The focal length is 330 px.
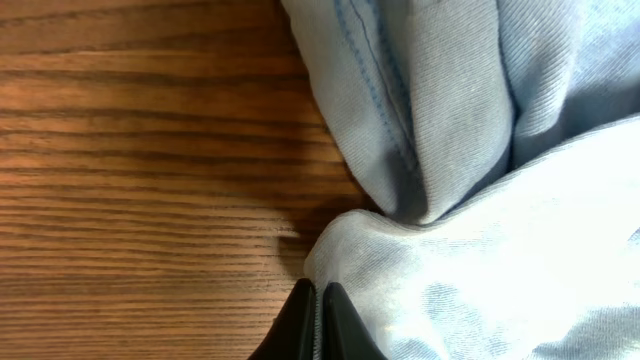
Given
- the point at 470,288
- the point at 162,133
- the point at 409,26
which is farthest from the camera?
the point at 470,288

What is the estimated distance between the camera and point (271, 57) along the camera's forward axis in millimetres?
85

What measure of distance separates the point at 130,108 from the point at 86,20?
0.02m

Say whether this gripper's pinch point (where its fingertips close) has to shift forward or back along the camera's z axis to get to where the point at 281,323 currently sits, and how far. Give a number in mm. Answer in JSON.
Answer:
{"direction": "back", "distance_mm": 28}

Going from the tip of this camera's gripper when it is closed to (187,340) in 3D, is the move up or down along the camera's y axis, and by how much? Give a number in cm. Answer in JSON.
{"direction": "down", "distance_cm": 3.0}

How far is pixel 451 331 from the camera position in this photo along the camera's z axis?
12.6 cm

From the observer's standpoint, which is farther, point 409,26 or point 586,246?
point 586,246

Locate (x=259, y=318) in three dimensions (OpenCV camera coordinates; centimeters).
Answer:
(-2.4, 5.3, 12.5)

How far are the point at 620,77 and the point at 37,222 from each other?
0.18m

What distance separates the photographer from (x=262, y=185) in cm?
10.1

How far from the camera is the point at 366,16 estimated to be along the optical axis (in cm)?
7.8

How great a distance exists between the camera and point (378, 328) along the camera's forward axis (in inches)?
4.91

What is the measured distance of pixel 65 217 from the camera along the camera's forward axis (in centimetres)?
10.3

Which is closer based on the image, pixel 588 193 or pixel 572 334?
pixel 588 193

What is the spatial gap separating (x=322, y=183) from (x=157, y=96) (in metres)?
0.05

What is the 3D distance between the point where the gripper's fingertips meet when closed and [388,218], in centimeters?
3.2

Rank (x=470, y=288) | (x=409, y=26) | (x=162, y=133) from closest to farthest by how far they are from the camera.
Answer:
(x=409, y=26), (x=162, y=133), (x=470, y=288)

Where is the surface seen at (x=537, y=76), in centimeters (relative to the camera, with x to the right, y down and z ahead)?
(5.1, -2.5, 7.5)

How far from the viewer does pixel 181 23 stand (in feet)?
0.26

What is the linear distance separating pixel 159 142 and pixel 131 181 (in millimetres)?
17

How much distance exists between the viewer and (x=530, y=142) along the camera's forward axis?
87 mm

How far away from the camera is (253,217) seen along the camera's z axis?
0.11m

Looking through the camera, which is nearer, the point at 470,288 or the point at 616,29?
the point at 616,29

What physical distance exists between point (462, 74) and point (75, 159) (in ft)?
0.36

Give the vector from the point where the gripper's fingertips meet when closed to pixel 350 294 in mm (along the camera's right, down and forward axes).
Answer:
(11, 6, 20)

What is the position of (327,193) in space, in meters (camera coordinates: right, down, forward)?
(0.002, 0.004, 0.103)

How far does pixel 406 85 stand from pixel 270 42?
3.7 centimetres
